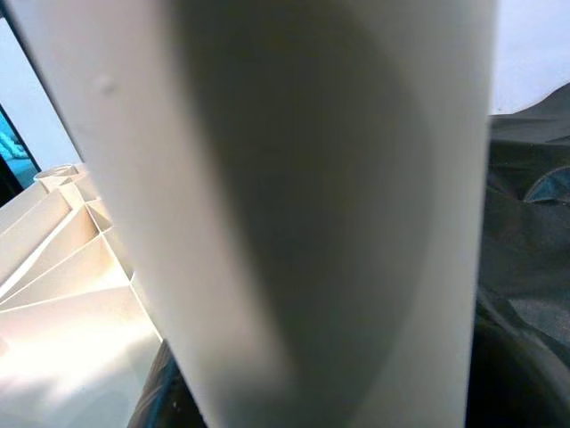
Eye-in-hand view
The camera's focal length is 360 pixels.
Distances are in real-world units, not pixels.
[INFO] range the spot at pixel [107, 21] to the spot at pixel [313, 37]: 0.023 m
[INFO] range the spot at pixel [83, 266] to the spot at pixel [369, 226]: 0.274 m
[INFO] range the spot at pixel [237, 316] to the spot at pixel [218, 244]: 0.012 m
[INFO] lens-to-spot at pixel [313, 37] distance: 0.039 m
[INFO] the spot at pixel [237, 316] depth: 0.052 m
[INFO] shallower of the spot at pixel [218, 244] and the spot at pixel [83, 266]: the spot at pixel [218, 244]
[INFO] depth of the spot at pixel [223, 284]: 0.051 m
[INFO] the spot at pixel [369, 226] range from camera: 0.047 m
